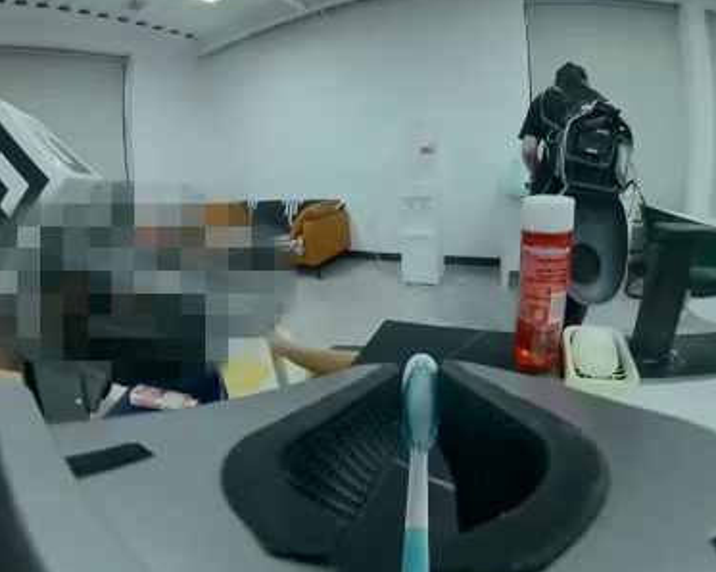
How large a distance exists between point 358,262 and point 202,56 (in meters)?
3.579

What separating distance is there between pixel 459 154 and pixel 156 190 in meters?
3.557

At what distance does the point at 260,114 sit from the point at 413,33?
6.525 feet

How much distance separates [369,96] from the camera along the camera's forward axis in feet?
7.970

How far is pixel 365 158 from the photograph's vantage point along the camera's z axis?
269.5 cm

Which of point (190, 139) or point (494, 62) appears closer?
point (494, 62)

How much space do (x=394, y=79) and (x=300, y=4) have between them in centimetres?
129.8

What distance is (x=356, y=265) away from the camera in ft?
9.768

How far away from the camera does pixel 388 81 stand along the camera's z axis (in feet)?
7.511

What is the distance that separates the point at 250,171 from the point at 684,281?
387.9 cm

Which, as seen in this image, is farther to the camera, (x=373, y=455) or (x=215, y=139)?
(x=215, y=139)

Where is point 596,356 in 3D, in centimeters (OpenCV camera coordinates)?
(27.7, 10.0, 28.2)

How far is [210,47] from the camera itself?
2903mm

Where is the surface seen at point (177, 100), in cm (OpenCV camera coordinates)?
(-246.7, -221.0, 310.6)

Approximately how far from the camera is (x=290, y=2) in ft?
6.710

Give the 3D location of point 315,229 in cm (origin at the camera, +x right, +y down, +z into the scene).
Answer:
(-39.4, -50.6, 265.3)

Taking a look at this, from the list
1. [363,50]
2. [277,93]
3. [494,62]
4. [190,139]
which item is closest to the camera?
[494,62]

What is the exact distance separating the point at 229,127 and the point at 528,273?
13.304ft

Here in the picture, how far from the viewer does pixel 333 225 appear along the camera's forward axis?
284.7cm

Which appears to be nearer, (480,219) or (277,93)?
(480,219)

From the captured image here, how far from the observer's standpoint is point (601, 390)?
259 mm

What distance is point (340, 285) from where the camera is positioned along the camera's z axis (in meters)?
2.608

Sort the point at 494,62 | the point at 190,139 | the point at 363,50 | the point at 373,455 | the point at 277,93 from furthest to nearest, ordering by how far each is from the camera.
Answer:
the point at 190,139
the point at 277,93
the point at 363,50
the point at 494,62
the point at 373,455
